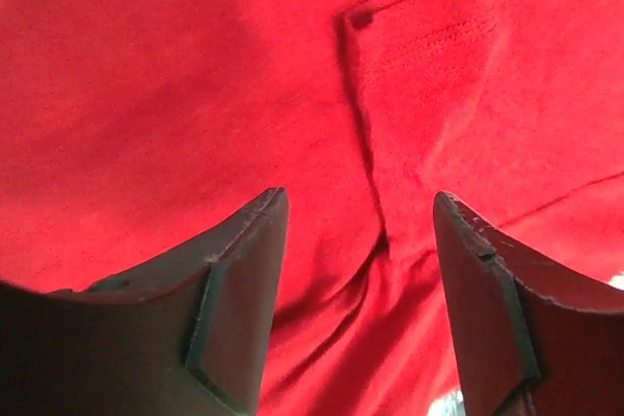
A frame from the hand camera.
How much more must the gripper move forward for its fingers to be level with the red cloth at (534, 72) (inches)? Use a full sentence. Looking down the gripper's axis, the fingertips are behind the red cloth at (534, 72) by 3.4 inches.
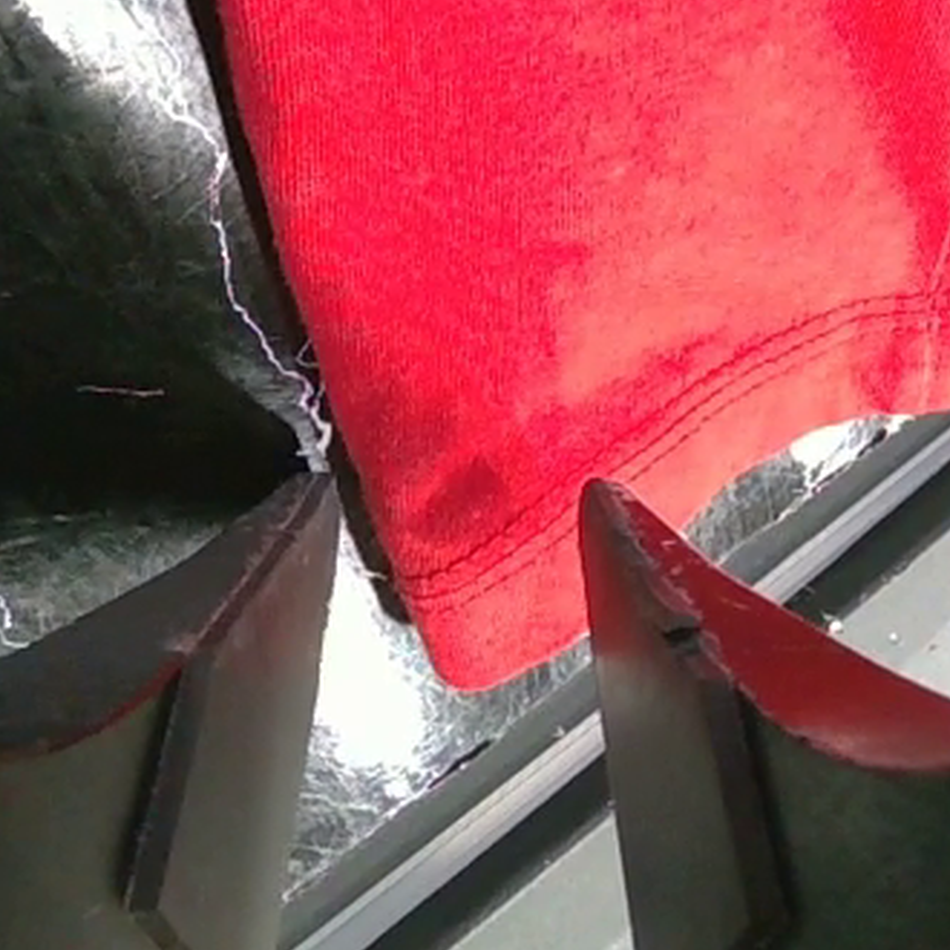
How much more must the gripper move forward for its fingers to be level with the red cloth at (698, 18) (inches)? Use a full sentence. Looking down the gripper's axis, the fingertips are behind the red cloth at (698, 18) by 1.9 inches.
